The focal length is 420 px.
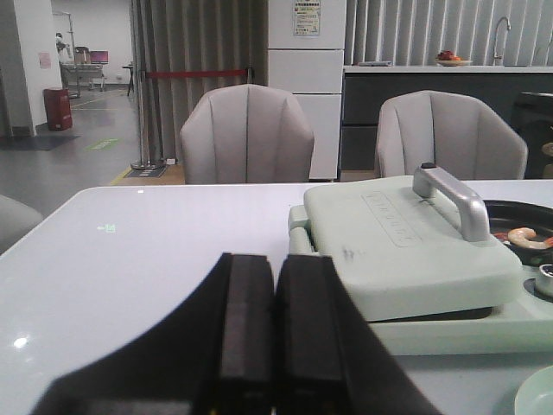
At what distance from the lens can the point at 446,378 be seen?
37.9 cm

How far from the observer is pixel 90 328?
44.8 cm

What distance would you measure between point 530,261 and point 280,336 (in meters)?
0.463

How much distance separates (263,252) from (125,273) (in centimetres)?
19.1

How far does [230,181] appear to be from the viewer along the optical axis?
1671mm

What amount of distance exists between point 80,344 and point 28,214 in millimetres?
402

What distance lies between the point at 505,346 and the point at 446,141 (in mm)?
1162

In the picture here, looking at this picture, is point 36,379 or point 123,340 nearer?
point 36,379

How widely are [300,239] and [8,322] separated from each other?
12.89 inches

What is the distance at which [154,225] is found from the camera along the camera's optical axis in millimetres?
723

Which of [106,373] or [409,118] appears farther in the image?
[409,118]

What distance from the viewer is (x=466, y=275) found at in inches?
13.99

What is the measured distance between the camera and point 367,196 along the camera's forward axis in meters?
0.519

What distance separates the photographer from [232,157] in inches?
65.19

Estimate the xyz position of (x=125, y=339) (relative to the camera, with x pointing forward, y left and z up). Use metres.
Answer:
(0.433, 0.154, -0.153)

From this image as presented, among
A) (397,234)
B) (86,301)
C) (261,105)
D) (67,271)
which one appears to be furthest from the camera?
(261,105)

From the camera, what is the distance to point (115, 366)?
0.222 feet

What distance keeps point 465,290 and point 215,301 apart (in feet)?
1.044

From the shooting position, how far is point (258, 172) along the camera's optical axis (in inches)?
65.50

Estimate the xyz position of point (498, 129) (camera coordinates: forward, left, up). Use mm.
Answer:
(1372, -712, 189)

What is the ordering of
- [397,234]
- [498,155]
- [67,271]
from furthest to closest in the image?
[498,155], [67,271], [397,234]

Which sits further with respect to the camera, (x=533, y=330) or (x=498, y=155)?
(x=498, y=155)

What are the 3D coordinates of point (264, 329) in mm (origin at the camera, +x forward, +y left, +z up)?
(85, 2, -28)
